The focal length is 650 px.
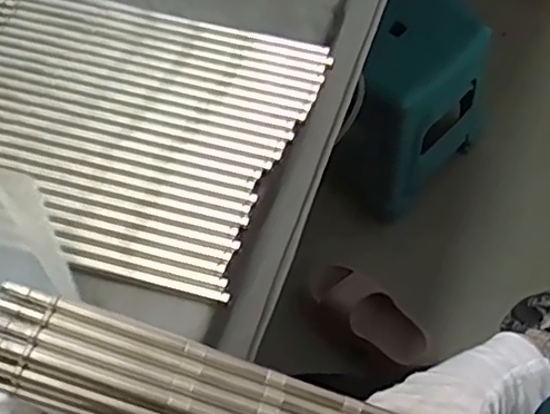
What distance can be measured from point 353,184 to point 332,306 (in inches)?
9.12

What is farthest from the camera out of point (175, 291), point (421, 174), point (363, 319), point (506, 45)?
point (506, 45)

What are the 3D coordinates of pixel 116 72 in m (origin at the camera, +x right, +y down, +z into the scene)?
(-0.103, -0.087, 0.445)

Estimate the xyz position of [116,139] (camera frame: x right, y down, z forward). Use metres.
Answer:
(-0.097, -0.041, 0.420)

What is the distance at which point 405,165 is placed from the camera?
3.765 feet

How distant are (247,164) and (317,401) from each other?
0.17m

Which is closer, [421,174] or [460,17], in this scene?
[460,17]

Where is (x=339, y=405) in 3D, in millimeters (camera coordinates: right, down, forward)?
(27, 83, 269)

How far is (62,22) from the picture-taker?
46.8 cm

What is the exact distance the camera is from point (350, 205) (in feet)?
4.04

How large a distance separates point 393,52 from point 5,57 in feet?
2.52

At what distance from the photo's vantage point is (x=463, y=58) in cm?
112.2

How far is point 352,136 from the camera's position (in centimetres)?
107.5

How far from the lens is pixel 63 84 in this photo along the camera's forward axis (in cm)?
44.3

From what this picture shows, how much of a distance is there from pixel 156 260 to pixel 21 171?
0.11 meters

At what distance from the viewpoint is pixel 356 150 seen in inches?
43.56

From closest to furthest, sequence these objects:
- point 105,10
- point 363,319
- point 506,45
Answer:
1. point 105,10
2. point 363,319
3. point 506,45

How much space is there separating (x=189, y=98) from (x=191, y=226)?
92mm

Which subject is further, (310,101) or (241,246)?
(310,101)

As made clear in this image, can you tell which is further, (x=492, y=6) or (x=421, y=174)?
(x=492, y=6)

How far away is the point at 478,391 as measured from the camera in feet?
0.90

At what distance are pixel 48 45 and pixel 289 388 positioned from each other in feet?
1.01

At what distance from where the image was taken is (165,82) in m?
0.44
